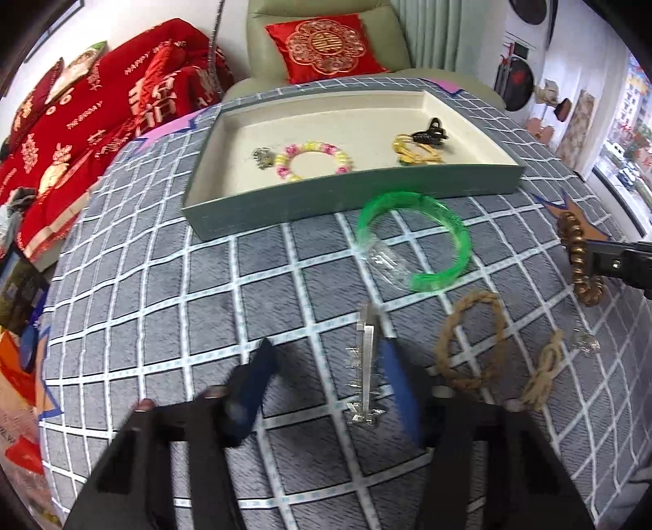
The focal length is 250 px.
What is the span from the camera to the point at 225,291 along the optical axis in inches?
5.84

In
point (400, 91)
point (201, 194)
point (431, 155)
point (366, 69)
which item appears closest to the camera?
point (201, 194)

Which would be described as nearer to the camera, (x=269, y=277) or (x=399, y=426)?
(x=399, y=426)

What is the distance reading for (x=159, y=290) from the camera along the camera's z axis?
0.495 ft

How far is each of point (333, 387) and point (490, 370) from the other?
88mm

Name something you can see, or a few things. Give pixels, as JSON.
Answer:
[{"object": "clear hair clip", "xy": [365, 373]}, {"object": "knotted tan cord", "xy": [544, 373]}]

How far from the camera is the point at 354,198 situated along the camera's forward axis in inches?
6.58

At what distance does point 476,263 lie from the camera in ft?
0.490

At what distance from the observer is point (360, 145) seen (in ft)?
0.735

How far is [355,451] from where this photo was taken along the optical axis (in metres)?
0.099

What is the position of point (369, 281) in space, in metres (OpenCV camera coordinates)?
(0.024, 0.002, 0.147)

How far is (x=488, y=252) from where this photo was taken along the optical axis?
0.153 m

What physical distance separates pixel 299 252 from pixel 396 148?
0.144 m

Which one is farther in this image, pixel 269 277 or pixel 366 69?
pixel 366 69

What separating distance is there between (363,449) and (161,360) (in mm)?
127

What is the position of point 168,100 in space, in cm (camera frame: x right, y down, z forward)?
(-51.9, -57.8, 53.7)

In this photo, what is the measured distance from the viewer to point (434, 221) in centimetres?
17.0

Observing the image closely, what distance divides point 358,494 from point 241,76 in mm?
1706
